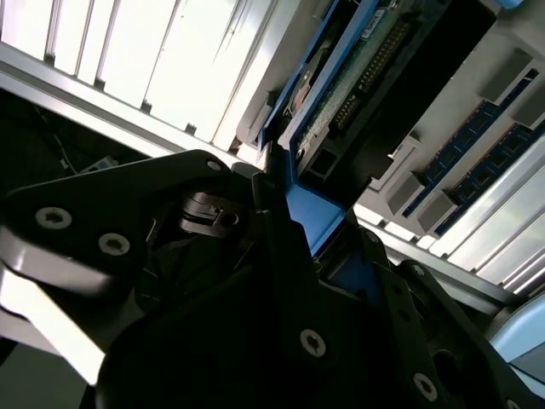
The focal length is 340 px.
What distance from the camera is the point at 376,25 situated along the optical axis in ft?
0.391

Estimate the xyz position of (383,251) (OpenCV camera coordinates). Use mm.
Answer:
(40, 17, 120)

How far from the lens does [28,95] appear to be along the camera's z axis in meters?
0.273

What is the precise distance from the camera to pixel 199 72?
0.262 metres

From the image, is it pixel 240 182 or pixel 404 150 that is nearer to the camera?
pixel 240 182

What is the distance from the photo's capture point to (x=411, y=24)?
0.101m

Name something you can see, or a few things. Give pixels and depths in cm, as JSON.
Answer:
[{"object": "disk", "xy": [341, 95], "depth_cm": 12.2}]

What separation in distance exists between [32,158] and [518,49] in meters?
1.410

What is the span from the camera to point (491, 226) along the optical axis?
32.4 centimetres

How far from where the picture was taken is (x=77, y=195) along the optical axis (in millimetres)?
74

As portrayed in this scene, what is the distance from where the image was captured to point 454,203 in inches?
11.04

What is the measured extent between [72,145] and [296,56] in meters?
1.175

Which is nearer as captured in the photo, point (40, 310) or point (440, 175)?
point (40, 310)

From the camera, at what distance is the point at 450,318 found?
0.102 metres

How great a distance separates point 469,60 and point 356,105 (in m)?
0.192

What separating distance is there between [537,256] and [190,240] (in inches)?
15.06

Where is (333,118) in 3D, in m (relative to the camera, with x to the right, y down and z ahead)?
(0.022, -0.030, 0.118)

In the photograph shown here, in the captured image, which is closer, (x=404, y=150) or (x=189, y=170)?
(x=189, y=170)
